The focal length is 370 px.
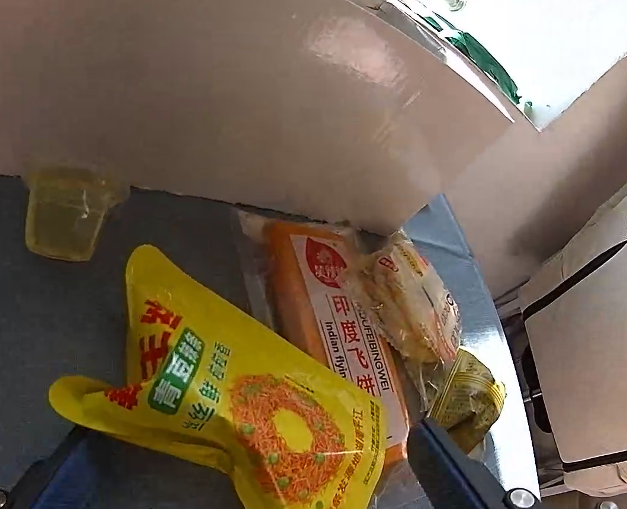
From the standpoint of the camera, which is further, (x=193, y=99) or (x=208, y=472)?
(x=193, y=99)

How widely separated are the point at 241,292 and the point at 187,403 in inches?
3.09

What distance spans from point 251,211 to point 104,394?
0.416 ft

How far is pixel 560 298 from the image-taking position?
2.121ft

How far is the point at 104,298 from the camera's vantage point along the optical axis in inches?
4.89

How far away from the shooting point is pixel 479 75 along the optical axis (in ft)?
1.45

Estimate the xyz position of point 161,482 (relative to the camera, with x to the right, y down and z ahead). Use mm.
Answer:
(-51, 77, 99)

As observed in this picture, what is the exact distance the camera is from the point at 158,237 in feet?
0.50

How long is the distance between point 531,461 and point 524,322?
2.102ft

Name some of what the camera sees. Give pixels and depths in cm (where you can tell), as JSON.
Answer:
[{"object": "white chair", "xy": [623, 332]}, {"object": "yellow snack bag", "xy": [260, 409], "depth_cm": 10.1}, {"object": "dark yellow packet", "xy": [469, 397], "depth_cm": 16.7}, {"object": "orange packet", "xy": [326, 313], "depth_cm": 16.3}, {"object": "clear-wrapped cake", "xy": [409, 302]}, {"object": "white cardboard box", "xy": [161, 78], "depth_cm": 11.7}]

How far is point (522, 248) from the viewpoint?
914 millimetres

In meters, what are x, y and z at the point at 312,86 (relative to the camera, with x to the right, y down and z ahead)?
(0.002, -0.068, 0.137)

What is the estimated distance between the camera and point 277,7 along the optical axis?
0.10 metres

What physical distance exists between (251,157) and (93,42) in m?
0.09

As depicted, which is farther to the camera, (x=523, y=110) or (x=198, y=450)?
(x=523, y=110)

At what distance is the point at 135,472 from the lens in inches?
3.77

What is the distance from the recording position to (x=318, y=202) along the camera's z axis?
20.3 cm

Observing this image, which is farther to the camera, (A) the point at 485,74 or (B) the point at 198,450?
(A) the point at 485,74
